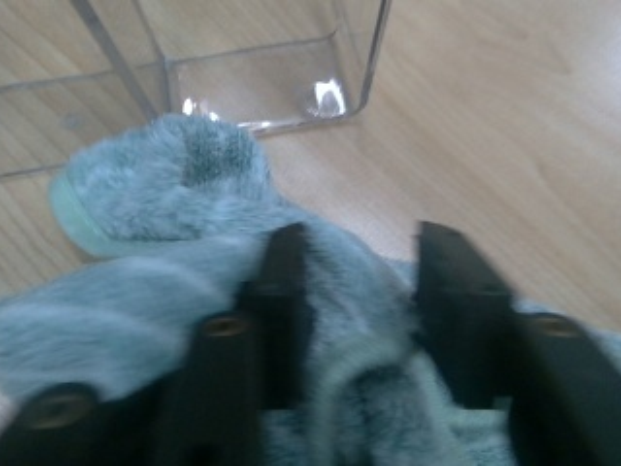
[INFO] line length the cloth @ x=156, y=195 to the organizer @ x=255, y=88: 7.2 centimeters
[INFO] closer one (the organizer @ x=255, y=88, the cloth @ x=156, y=195): the cloth
[INFO] the spot at pixel x=587, y=235 camera range: 16.3 centimeters
[INFO] distance from camera to the spot at pixel x=70, y=270: 15.8 centimeters
[INFO] the spot at pixel x=286, y=255 distance from lens: 9.1 centimeters
[INFO] the spot at pixel x=507, y=266 depth value: 16.0 centimeters
[INFO] closer: the spot at pixel x=385, y=257 or the spot at pixel x=210, y=276: the spot at pixel x=210, y=276
